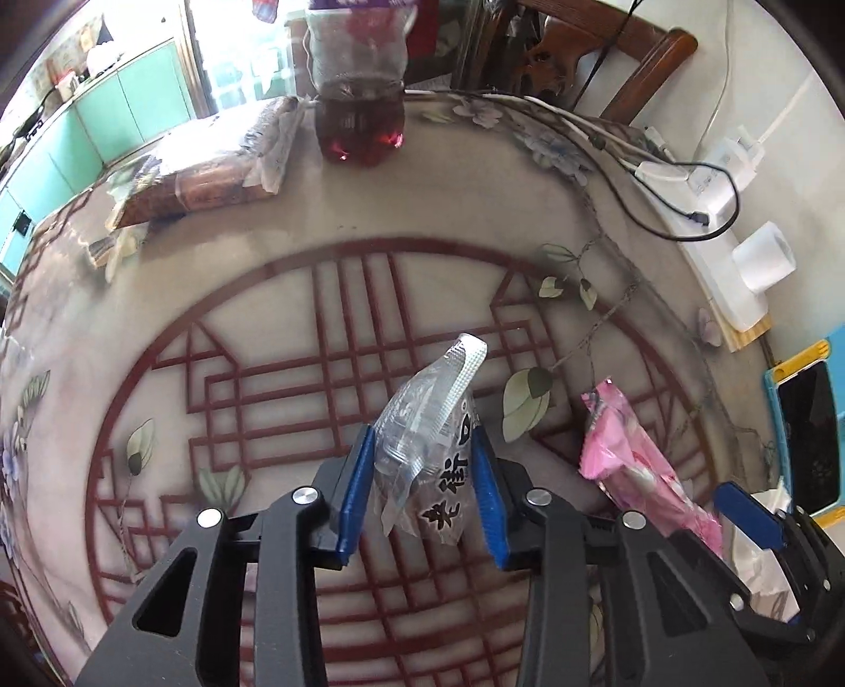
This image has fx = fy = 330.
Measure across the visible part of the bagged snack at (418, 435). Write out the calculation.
Actual size ≈ 3.5 cm
Endpoints: (375, 433), (470, 439)
Apparent size = √((470 - 375)² + (439 - 433)²) = 95 px
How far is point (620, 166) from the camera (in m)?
0.251
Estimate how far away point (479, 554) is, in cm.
12.7
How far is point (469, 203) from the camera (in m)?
0.199
